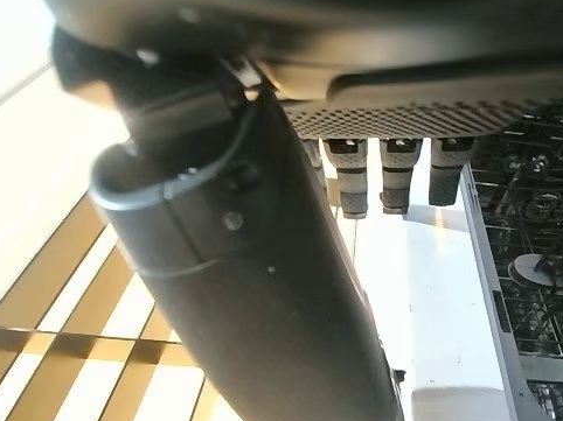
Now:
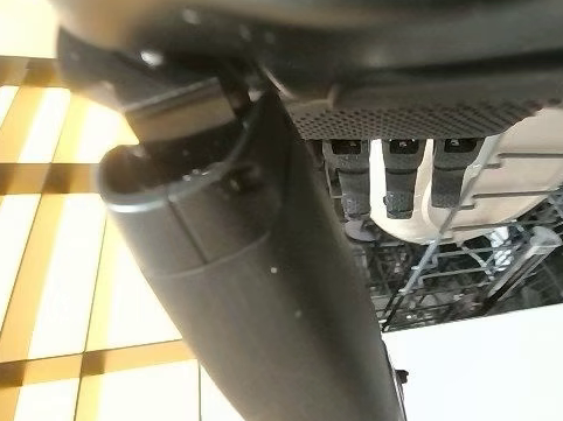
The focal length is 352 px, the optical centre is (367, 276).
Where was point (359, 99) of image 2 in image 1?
on the gripper
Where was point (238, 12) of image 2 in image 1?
on the gripper
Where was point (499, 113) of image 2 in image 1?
on the gripper
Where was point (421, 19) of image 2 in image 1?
on the gripper
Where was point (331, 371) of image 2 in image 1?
on the gripper
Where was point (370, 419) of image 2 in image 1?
on the gripper
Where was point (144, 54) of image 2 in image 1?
on the gripper
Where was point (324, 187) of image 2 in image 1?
on the gripper
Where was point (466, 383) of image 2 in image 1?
out of view
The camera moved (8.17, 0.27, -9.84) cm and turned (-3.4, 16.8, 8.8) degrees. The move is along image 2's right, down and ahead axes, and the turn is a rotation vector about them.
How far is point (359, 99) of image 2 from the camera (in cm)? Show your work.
In image 1: it moves with the camera, so can't triangulate
Depth by eye ≈ 5.8 cm
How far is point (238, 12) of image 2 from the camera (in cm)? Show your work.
In image 1: it moves with the camera, so can't triangulate
Depth by eye ≈ 4.2 cm
